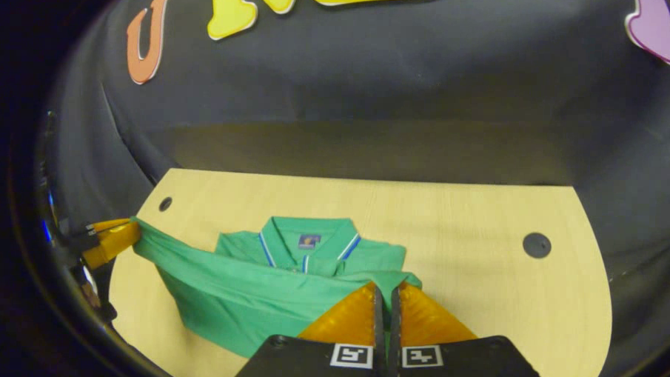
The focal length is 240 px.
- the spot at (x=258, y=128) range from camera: 0.388 metres
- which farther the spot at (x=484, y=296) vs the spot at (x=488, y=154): the spot at (x=488, y=154)
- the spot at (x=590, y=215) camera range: 0.268 metres
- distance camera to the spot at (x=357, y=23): 0.212 metres
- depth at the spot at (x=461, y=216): 0.343 metres
